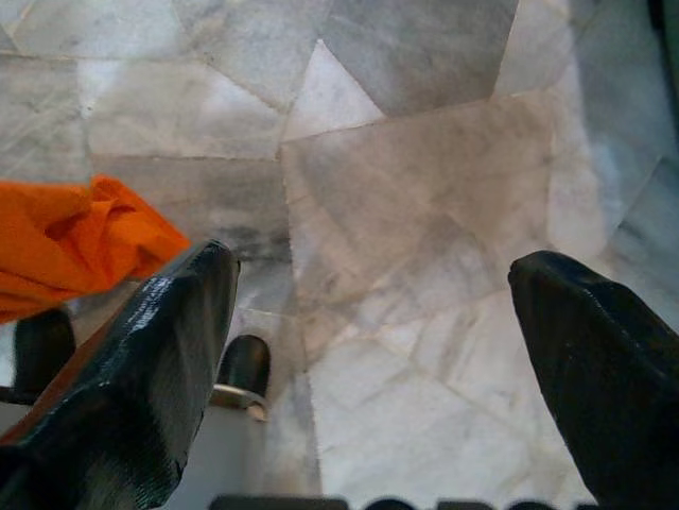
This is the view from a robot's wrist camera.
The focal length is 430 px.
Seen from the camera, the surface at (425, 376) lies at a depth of 63.6 centimeters.
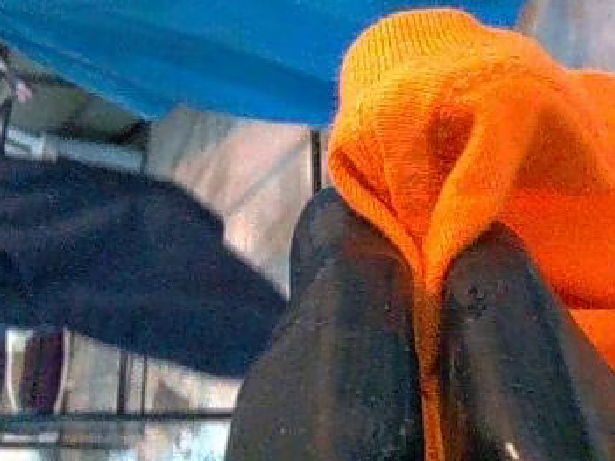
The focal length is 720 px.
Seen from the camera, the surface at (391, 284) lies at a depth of 7.1 centimeters.
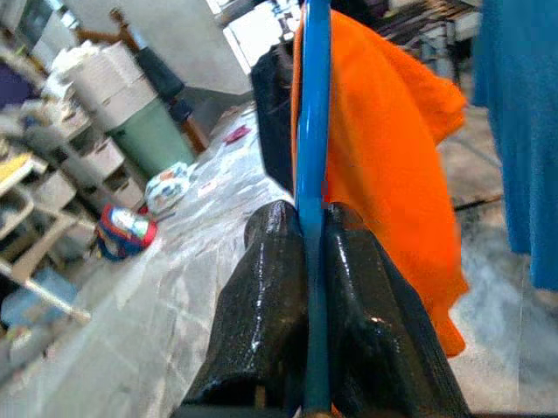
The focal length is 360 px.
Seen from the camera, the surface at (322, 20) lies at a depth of 10.4 centimeters.
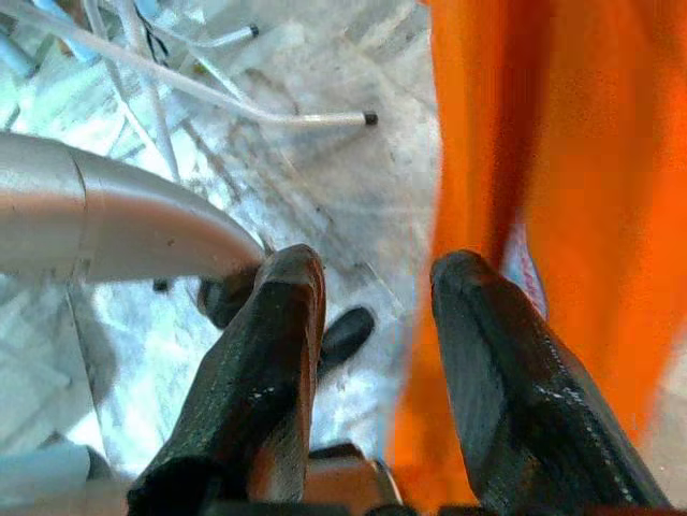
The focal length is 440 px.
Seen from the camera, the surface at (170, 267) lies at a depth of 34.8 centimeters.
